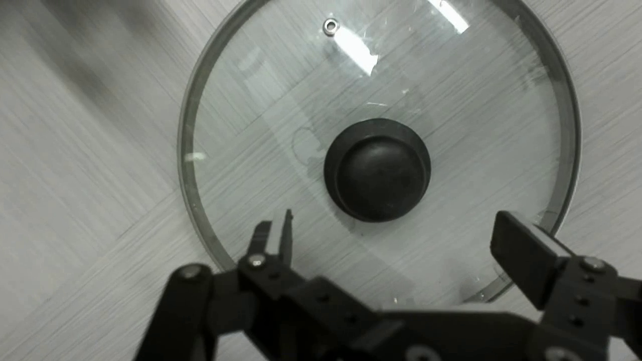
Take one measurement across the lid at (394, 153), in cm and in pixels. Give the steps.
Physical size ≈ 25.5 cm
Endpoints: (179, 153), (579, 153)
Size in pixels = 579 - 179 = 400 px
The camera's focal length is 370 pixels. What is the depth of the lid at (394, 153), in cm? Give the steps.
Depth = focal length * physical size / size in pixels = 370 * 25.5 / 400 = 23.6 cm
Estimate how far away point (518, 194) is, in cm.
23.8
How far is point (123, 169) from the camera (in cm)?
25.3
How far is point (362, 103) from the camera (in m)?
0.232
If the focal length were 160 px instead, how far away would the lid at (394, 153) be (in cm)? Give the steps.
Depth = focal length * physical size / size in pixels = 160 * 25.5 / 400 = 10.2 cm
